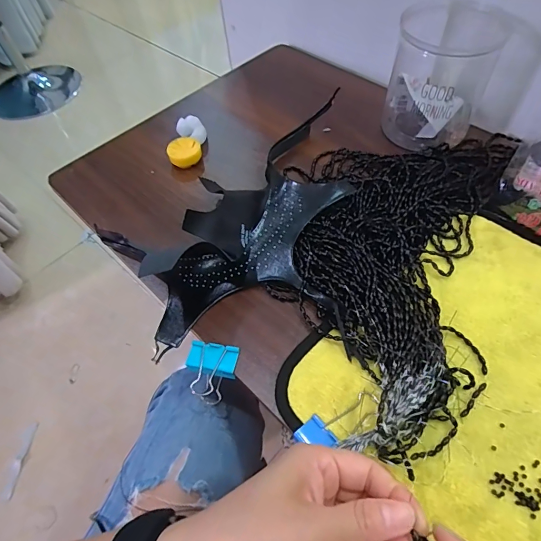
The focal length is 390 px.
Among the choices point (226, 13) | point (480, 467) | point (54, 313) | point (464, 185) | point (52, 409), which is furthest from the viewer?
point (54, 313)

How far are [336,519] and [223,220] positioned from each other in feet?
0.752

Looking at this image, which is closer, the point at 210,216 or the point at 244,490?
the point at 244,490

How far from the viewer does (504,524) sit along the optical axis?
0.779ft

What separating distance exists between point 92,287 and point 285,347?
88.7cm

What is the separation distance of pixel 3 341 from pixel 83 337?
0.205 metres

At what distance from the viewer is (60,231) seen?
1151 millimetres

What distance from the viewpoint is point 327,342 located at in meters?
0.313

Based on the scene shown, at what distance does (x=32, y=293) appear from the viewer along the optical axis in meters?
1.056

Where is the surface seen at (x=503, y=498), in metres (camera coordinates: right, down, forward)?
(0.148, 0.144, 0.245)

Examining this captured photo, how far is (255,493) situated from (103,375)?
0.818 meters

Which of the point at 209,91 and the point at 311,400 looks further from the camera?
the point at 209,91

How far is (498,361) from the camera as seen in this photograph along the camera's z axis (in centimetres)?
29.3

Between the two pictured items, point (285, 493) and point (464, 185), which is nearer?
point (285, 493)

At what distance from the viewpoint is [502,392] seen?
0.921 ft

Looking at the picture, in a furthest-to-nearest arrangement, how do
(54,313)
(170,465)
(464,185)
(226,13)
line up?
1. (54,313)
2. (226,13)
3. (464,185)
4. (170,465)

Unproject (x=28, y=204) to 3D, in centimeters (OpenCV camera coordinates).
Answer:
(-76.3, -20.8, 122.0)

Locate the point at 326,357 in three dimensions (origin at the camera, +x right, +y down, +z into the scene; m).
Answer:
(0.044, 0.068, 0.307)

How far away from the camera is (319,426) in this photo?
0.915 feet

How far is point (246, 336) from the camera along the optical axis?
32.8cm

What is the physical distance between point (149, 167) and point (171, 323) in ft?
0.672

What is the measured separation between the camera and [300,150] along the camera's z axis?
0.456m

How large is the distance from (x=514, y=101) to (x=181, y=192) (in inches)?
15.08
